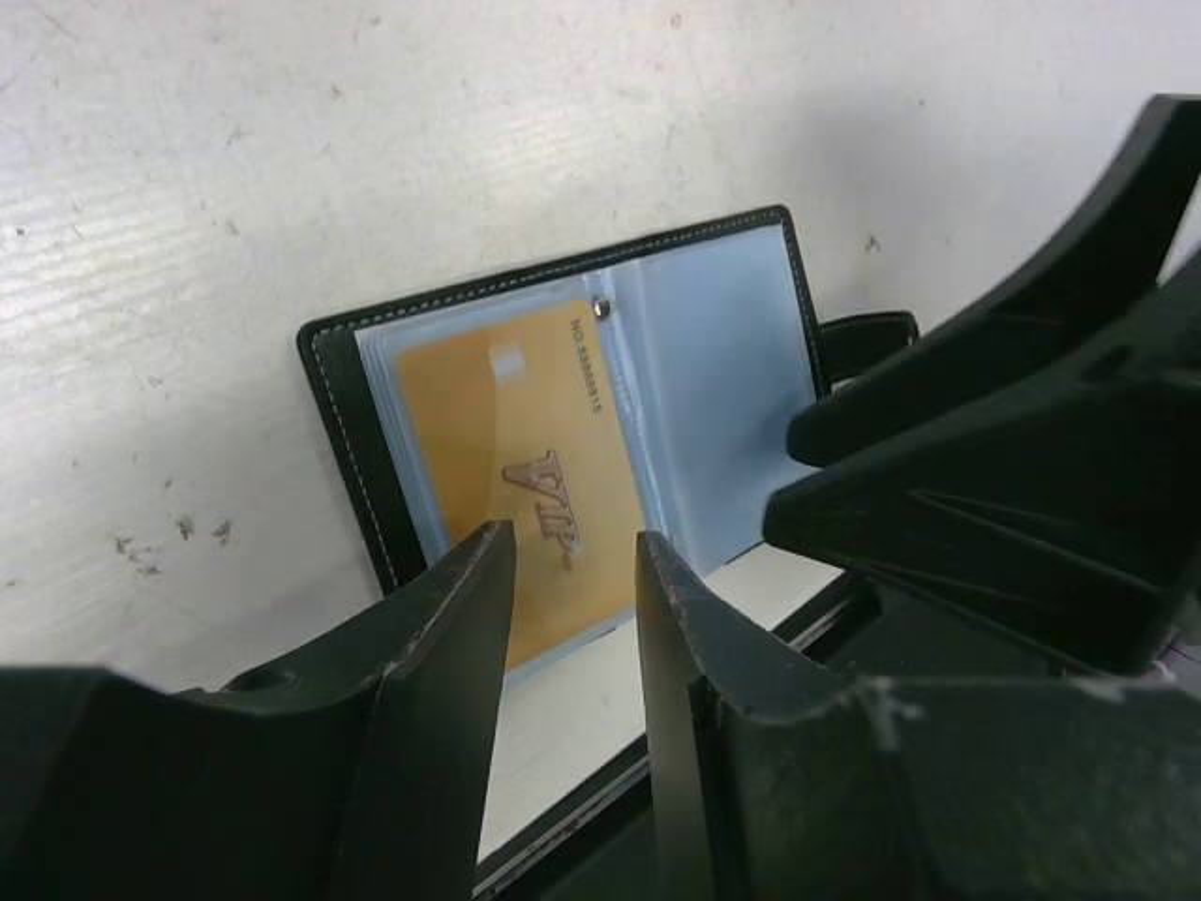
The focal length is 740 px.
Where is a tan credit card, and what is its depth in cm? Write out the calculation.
Location: (511, 398)
Opposite edges: (489, 326), (585, 628)
Size in the image = √((585 - 489)² + (628 - 326)²) = 317 px
Physical size ≈ 8.4 cm
Distance from the camera = focal length × physical size / size in the image = 740 × 8.4 / 317 = 19.6 cm
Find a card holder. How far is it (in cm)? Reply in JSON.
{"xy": [699, 310], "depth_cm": 21.7}
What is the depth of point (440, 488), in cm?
17.6
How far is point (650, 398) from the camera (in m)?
0.210
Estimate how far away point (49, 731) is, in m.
0.033
